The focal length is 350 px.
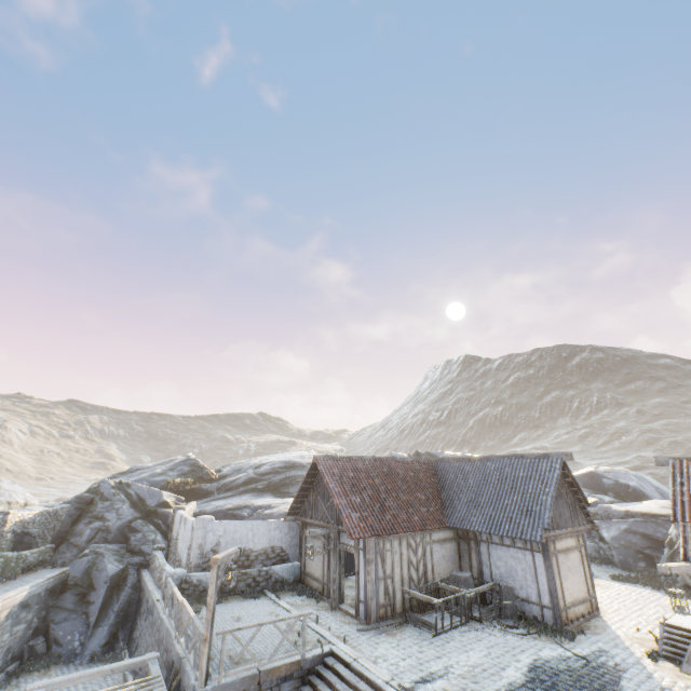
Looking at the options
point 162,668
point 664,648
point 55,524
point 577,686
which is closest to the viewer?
point 577,686

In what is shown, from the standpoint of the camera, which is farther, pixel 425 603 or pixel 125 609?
pixel 125 609

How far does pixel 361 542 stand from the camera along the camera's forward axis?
13891 millimetres

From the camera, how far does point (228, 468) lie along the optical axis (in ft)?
122

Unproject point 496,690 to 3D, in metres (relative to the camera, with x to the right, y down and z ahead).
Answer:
(3.92, 8.99, 9.00)

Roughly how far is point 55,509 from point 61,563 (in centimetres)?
433

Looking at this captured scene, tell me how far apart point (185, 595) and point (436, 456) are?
86.3 feet

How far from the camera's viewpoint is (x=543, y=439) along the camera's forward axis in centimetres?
7975

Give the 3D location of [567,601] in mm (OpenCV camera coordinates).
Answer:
(8248, 9532, 12844)

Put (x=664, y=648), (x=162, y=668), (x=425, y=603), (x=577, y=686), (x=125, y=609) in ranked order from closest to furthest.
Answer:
(x=577, y=686) < (x=664, y=648) < (x=162, y=668) < (x=425, y=603) < (x=125, y=609)

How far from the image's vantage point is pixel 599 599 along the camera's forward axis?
15.3 m

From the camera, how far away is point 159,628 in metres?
14.0

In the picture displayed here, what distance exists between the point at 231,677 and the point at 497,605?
10.2 metres

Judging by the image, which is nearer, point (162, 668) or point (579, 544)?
point (162, 668)

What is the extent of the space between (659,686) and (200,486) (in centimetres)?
2962

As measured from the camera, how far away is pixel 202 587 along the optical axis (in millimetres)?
15328

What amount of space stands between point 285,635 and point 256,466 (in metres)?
24.2

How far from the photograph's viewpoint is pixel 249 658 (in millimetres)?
10516

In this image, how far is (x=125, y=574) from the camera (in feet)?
63.4

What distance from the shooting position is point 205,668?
9.12 meters

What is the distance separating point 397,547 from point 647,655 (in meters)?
8.04

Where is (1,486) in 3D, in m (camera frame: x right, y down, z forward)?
(-26.59, 10.90, 26.72)

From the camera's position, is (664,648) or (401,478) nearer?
(664,648)
